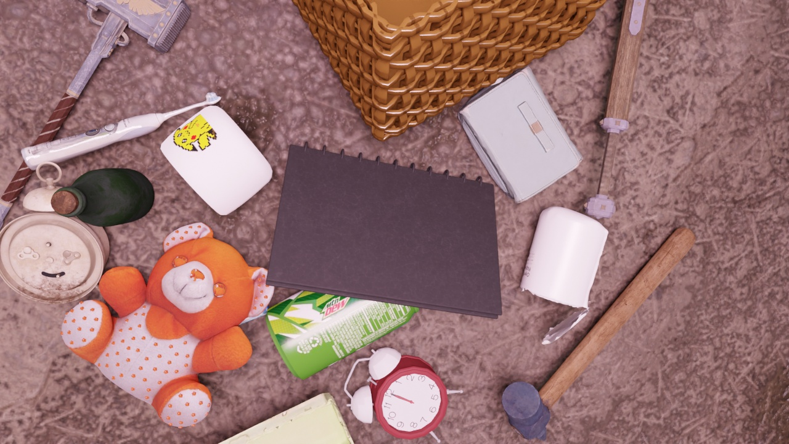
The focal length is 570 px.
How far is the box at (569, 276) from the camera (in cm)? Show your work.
Edge pixels: (576, 211), (543, 344)
Real span ≈ 15.5 cm
Apparent span = sqrt((576 - 543)^2 + (344 - 211)^2) = 137 px
Depth = focal length * real span / apparent span = 570 * 15.5 / 137 = 64.5 cm
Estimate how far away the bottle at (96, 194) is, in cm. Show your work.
Edge pixels: (51, 204), (153, 191)
Real span ≈ 9.2 cm
Apparent span = sqrt((153 - 51)^2 + (204 - 191)^2) = 103 px
Depth = focal length * real span / apparent span = 570 * 9.2 / 103 = 50.9 cm
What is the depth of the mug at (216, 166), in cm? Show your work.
Edge pixels: (184, 122), (250, 198)
Real span ≈ 10.0 cm
Apparent span = sqrt((250 - 184)^2 + (198 - 122)^2) = 101 px
Depth = focal length * real span / apparent span = 570 * 10.0 / 101 = 56.4 cm
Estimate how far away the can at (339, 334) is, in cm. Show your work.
Edge pixels: (292, 374), (417, 307)
Real span ≈ 14.9 cm
Apparent span = sqrt((417 - 292)^2 + (374 - 307)^2) = 142 px
Depth = focal length * real span / apparent span = 570 * 14.9 / 142 = 59.8 cm
